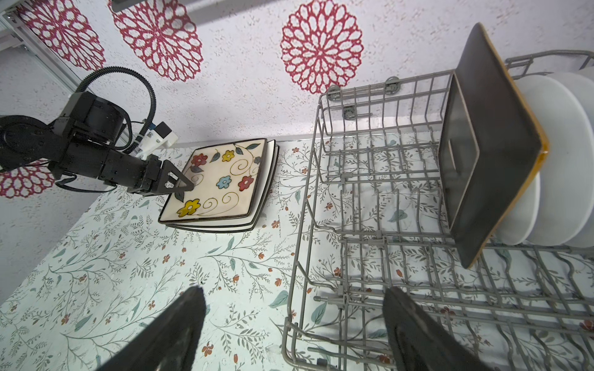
What is the depth value of the dish rack at <387, 86>? (in cm) ~43.6 cm
Checking: how far is the cream plate at <218, 183> from the black square plate at <481, 144>? (in cm) ~44.1 cm
Which of these two is further from the camera: the spot at <518, 177>, the cream plate at <218, 183>? The cream plate at <218, 183>
